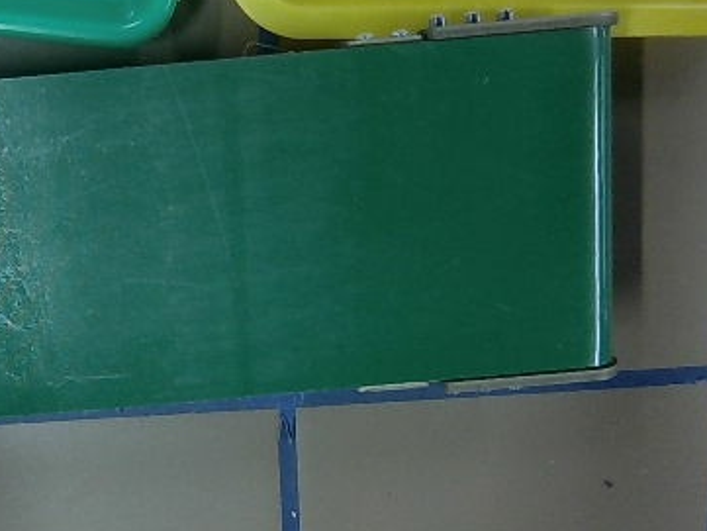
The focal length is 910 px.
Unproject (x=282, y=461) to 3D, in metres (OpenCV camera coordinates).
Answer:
(-0.038, 0.107, 0.492)

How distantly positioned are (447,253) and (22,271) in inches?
7.31

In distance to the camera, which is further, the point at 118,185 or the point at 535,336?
the point at 535,336

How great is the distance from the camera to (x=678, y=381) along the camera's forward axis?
506 mm

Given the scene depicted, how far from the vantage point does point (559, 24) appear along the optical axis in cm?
38.9

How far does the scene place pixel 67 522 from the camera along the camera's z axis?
0.487 meters

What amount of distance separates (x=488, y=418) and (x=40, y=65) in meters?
0.295

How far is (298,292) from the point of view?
15.76 inches

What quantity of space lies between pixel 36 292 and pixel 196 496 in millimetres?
164

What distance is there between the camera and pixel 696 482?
1.709ft

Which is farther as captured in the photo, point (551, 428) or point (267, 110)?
point (551, 428)

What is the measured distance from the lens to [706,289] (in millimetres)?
495

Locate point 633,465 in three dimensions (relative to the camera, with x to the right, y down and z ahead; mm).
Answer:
(152, 110, 515)

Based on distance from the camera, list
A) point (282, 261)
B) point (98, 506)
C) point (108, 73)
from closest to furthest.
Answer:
1. point (108, 73)
2. point (282, 261)
3. point (98, 506)

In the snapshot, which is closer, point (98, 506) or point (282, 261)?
point (282, 261)

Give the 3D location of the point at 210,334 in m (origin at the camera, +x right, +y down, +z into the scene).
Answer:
(-0.063, 0.030, 0.400)

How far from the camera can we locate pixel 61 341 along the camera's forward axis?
1.289 ft

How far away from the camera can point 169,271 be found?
39.2 cm

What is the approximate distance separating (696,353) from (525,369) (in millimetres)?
136

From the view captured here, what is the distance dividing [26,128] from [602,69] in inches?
9.60

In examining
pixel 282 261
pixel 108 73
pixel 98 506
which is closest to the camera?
pixel 108 73

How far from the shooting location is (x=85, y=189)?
382mm

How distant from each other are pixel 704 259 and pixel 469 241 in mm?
157
